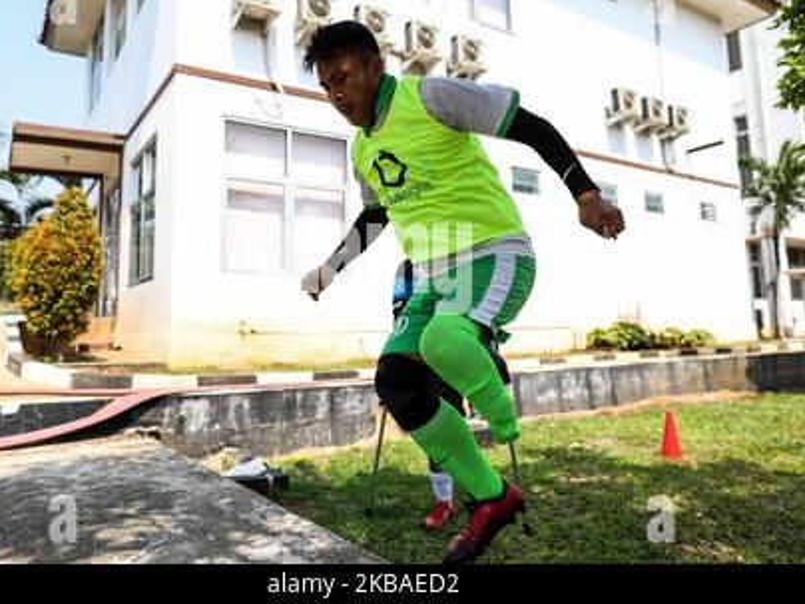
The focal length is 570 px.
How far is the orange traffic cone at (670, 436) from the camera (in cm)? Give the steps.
Endpoints: (671, 411), (671, 461)
True size ≈ 36.0 cm
Size in the image = 461 - 411 = 50 px
Depth = focal length * true size / size in the image = 570 * 36.0 / 50 = 410.4 cm
